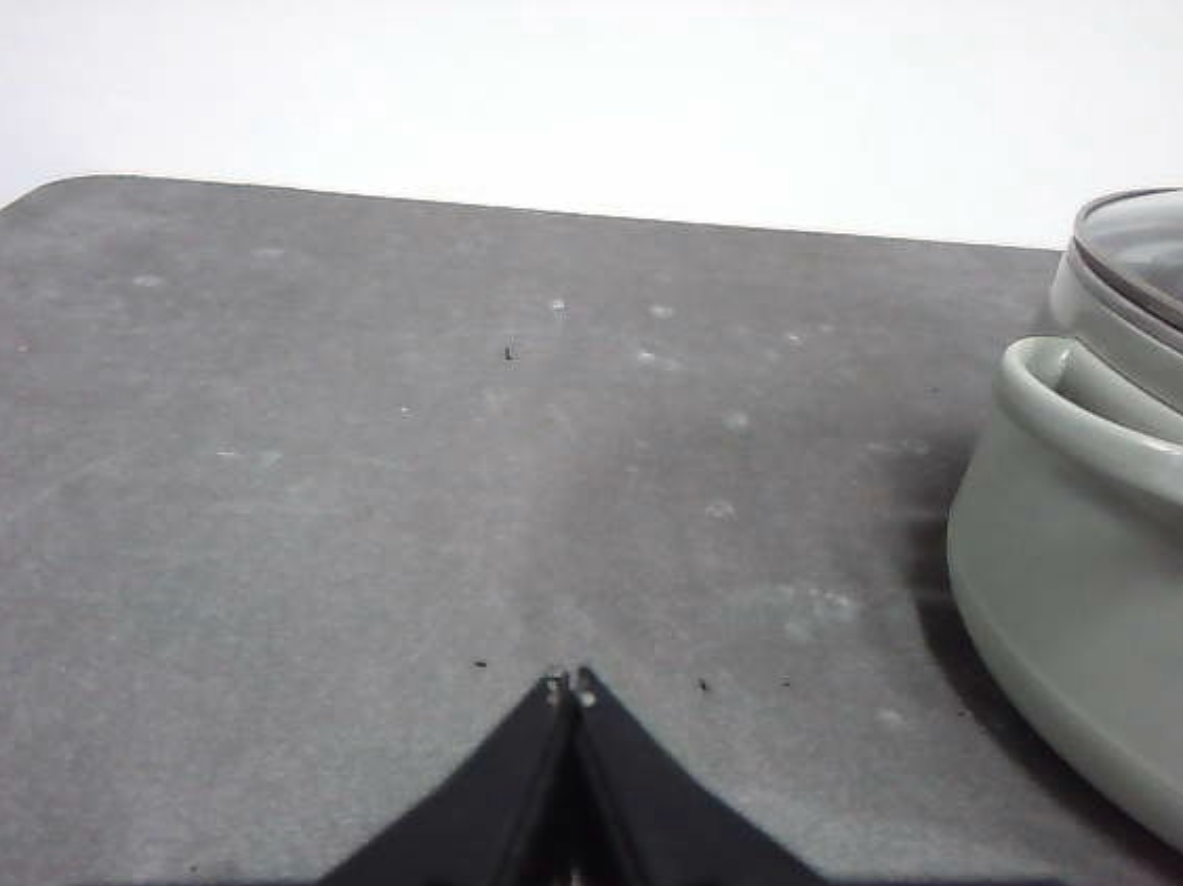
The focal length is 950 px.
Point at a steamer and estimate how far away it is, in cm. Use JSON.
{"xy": [1112, 548], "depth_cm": 23.8}
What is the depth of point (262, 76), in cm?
68.2
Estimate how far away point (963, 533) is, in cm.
31.8
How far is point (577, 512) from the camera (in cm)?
38.9
